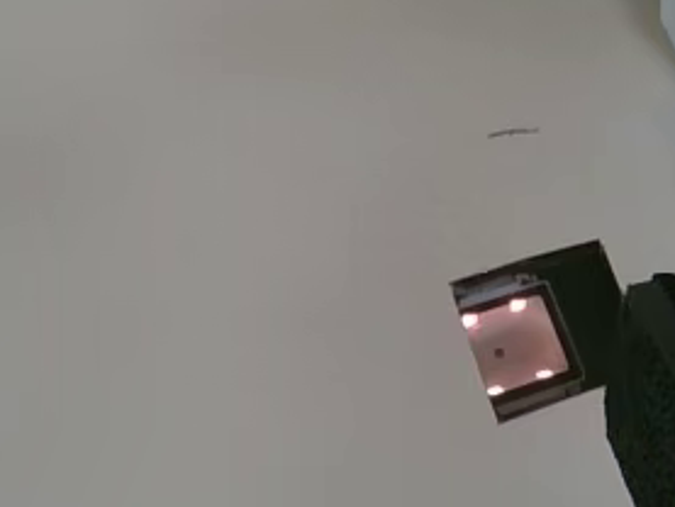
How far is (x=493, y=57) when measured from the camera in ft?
1.408

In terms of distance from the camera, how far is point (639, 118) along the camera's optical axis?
43.0 centimetres

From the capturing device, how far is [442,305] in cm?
39.6

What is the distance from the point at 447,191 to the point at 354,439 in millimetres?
112

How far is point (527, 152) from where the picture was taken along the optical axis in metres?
0.419

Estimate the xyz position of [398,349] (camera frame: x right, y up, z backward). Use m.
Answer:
(0.025, -0.039, -0.389)

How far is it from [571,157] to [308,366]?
0.150 metres

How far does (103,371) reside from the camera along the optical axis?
1.220 ft

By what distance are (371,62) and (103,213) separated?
134 mm

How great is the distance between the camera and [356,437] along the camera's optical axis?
14.87 inches

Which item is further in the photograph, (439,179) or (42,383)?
(439,179)

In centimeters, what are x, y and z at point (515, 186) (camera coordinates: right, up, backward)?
(7.7, 2.9, -41.4)

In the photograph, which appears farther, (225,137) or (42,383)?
(225,137)

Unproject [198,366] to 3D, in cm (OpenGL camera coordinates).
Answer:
(-5.5, -4.4, -37.7)

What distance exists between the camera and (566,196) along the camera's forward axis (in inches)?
16.38

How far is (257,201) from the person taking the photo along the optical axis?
39.8cm

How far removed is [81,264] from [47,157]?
48 mm

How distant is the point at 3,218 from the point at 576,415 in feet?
0.807

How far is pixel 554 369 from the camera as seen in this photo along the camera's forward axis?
0.395 m

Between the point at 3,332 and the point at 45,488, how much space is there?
6.2cm

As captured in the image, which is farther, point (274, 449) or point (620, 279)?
point (620, 279)
